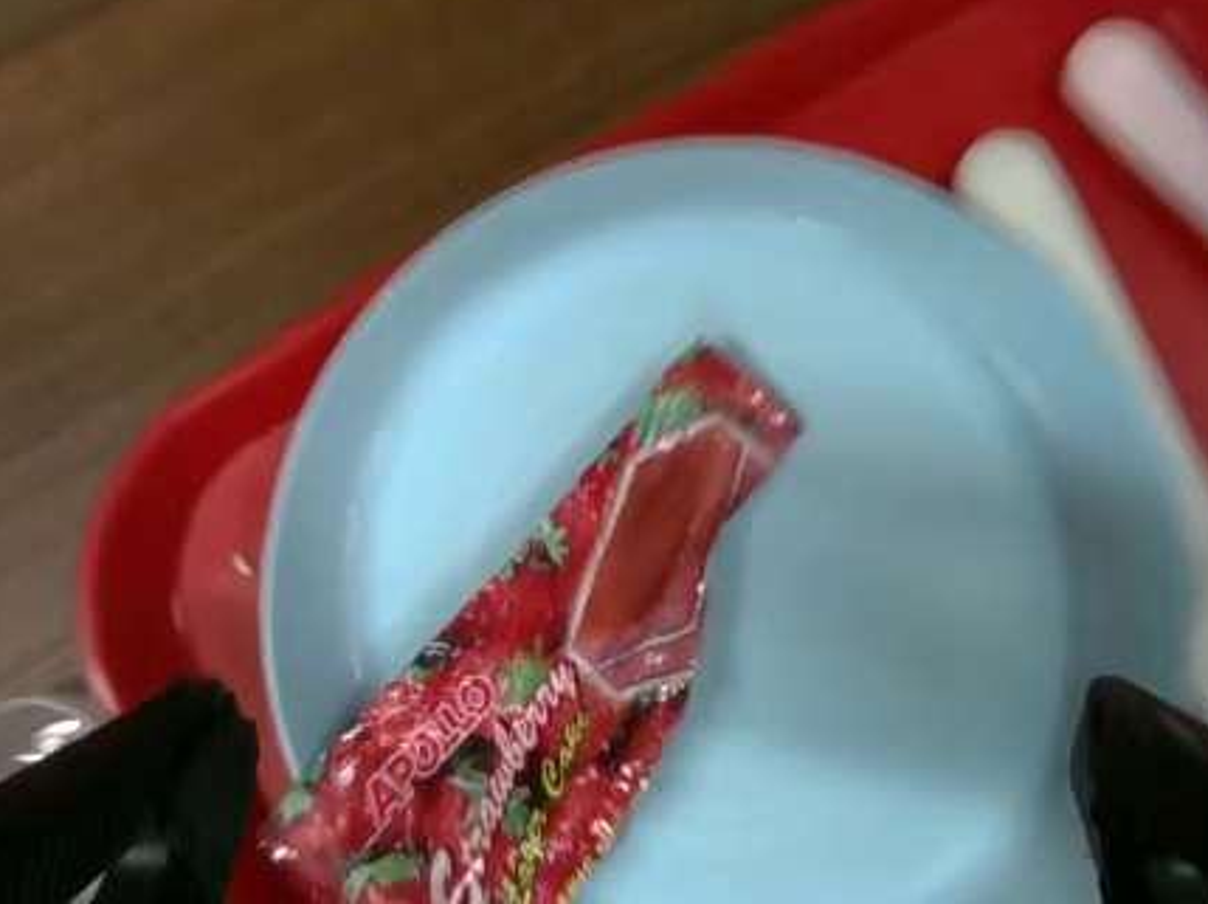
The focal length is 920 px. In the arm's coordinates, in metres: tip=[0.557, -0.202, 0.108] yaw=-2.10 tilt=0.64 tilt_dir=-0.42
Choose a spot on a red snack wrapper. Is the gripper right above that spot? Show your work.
Red snack wrapper: pixel (581, 629)
Where the gripper would land: (691, 645)
Error right in the image ~ -0.023 m
Error up in the image ~ 0.003 m
Image right, in the arm's axes = (cos(yaw), sin(yaw)) = (cos(-2.10), sin(-2.10)) = (-0.505, -0.863)
Image up, in the arm's axes = (-sin(yaw), cos(yaw)) = (0.863, -0.505)
Move = error right * image right + error up * image up = -0.023 * (-0.505, -0.863) + 0.003 * (0.863, -0.505) = (0.014, 0.018) m
Target = tip + move = (0.557, -0.202) + (0.014, 0.018) = (0.571, -0.184) m
Length of the move = sqrt(0.014**2 + 0.018**2) = 0.023 m
Lined up (within 0.02 m)? 0.023 >= 0.02, so no
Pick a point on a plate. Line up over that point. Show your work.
Plate: pixel (916, 539)
Where the gripper would land: (691, 645)
Error right in the image ~ 0.048 m
Error up in the image ~ 0.022 m
Image right, in the arm's axes = (cos(yaw), sin(yaw)) = (cos(-2.10), sin(-2.10)) = (-0.505, -0.863)
Image up, in the arm's axes = (-sin(yaw), cos(yaw)) = (0.863, -0.505)
Move = error right * image right + error up * image up = 0.048 * (-0.505, -0.863) + 0.022 * (0.863, -0.505) = (-0.005, -0.053) m
Target = tip + move = (0.557, -0.202) + (-0.005, -0.053) = (0.552, -0.255) m
Length of the move = sqrt((-0.005)**2 + (-0.053)**2) = 0.053 m
Lined up before the move (within 0.02 m)? 0.053 >= 0.02, so no
